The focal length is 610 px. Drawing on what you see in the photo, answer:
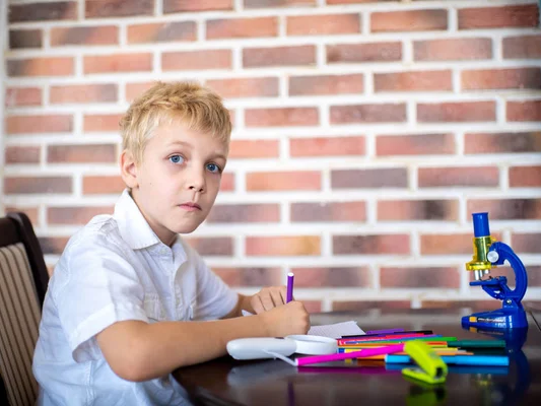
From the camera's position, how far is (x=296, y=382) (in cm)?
83

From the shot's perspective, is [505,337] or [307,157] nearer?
[505,337]

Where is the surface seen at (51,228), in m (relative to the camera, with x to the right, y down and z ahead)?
(-0.66, 0.08, 1.84)

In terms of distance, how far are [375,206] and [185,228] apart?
685 mm

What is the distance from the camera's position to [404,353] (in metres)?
0.93

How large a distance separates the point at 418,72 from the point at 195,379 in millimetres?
1193

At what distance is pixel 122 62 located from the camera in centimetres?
183

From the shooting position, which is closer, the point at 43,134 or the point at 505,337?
the point at 505,337

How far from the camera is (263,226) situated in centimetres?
177

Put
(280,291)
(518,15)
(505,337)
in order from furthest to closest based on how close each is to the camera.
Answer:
1. (518,15)
2. (280,291)
3. (505,337)

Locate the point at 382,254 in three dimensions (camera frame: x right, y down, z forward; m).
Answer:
(0.32, 0.15, 1.74)

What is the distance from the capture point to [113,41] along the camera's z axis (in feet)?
6.00

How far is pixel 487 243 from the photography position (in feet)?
3.97

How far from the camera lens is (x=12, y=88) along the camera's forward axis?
1861 mm

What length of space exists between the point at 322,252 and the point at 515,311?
2.12 feet

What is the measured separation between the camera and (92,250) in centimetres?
107

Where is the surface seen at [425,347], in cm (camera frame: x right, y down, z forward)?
(23, 21, 88)

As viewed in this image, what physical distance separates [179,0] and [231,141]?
0.45m

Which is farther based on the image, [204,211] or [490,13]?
[490,13]

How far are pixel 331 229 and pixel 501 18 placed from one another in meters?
0.77

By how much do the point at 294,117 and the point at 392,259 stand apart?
0.50 meters

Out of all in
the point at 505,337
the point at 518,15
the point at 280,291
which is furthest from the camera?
the point at 518,15

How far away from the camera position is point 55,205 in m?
1.83
